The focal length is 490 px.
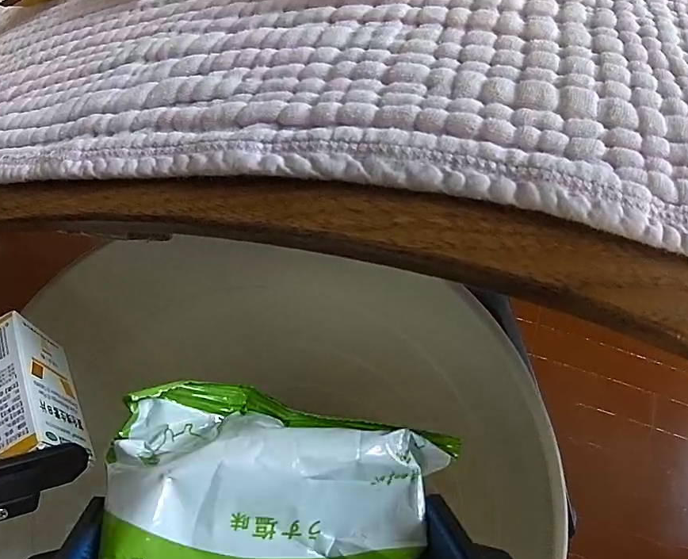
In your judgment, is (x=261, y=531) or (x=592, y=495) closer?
(x=261, y=531)

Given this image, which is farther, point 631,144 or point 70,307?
point 70,307

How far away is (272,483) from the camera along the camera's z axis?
9.6 centimetres

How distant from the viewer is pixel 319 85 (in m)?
0.129

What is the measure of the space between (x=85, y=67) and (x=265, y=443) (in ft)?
0.559

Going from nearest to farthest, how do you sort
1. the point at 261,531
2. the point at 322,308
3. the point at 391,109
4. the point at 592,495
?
the point at 261,531 → the point at 391,109 → the point at 322,308 → the point at 592,495

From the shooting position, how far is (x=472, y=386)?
0.161m

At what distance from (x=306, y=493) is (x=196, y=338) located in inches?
4.55

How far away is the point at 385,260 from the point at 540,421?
8.5 centimetres

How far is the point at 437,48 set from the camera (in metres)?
0.131

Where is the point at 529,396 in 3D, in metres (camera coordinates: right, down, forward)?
(0.063, 0.036, 0.153)

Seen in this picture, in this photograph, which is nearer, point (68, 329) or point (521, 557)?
point (521, 557)

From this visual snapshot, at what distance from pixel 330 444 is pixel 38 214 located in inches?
4.62

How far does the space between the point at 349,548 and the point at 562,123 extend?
4.36 inches

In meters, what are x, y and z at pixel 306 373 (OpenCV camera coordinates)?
(-0.014, 0.036, 0.183)

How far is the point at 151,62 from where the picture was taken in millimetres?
159

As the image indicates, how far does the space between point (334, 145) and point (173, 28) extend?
0.107 metres

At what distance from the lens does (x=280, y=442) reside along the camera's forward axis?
4.04 inches

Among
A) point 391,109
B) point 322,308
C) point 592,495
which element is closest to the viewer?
point 391,109

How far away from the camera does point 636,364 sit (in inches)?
35.14

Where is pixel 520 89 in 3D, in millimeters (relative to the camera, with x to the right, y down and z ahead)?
(47, -51, 116)

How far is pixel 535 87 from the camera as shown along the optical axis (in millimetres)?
116

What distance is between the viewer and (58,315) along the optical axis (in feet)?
0.685
